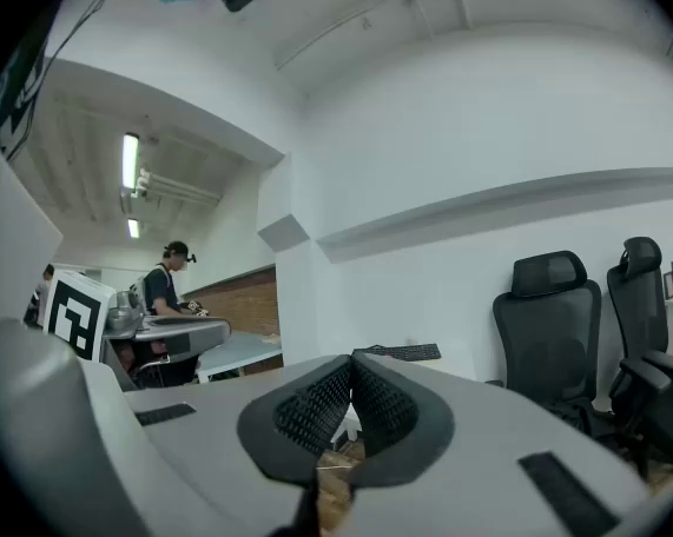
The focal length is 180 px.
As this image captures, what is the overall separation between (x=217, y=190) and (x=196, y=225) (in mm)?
1402

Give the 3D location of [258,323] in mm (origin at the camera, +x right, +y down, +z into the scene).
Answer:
(-909, 635, 1963)

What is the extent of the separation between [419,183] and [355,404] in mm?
975

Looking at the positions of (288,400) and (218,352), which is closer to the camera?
(288,400)

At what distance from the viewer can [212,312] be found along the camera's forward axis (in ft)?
9.54

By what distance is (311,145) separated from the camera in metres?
1.32

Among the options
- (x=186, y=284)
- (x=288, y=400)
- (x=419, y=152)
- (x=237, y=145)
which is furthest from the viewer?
(x=186, y=284)

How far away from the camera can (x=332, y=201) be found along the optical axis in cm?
113.9

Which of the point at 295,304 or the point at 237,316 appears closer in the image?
the point at 295,304

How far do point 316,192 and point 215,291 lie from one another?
2731 mm

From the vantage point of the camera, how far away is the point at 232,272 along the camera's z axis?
2.11 meters

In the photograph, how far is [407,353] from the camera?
31.34 inches

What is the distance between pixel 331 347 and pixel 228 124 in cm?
163.5

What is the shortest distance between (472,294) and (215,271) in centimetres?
313.0

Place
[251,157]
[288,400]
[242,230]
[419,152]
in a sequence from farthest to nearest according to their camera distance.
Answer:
[242,230]
[251,157]
[419,152]
[288,400]

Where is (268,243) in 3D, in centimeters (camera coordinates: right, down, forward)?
(-55.1, -20.2, 139.2)

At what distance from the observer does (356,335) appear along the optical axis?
3.784 ft

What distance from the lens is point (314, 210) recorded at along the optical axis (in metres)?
1.24

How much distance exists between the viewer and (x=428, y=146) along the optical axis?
775 mm

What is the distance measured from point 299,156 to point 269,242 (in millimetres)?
717

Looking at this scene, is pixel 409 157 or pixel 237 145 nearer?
pixel 409 157

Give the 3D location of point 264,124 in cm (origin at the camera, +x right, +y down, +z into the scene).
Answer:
(-56.2, -108.4, 109.0)

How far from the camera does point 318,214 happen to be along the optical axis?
120.6 cm
